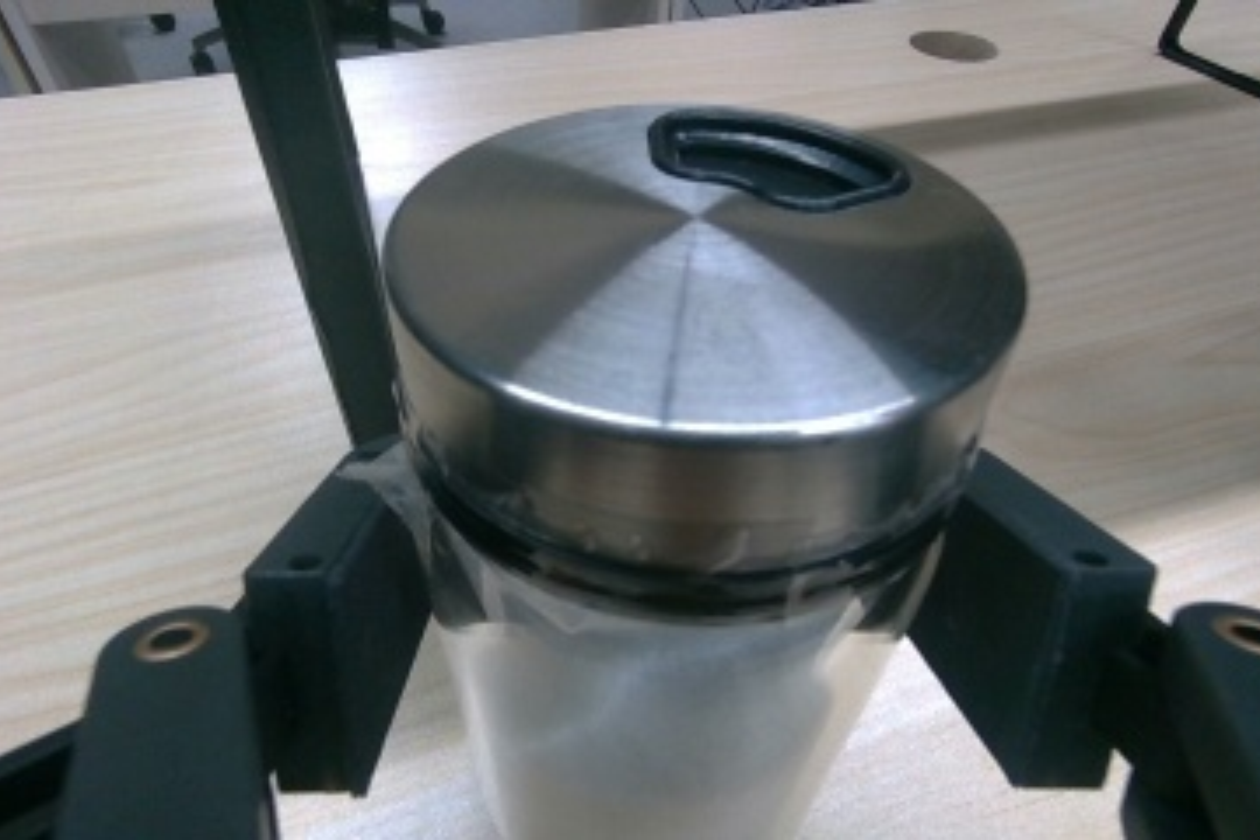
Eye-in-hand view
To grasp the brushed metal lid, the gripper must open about 1.9 in.
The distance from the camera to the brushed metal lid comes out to 2.5 in.
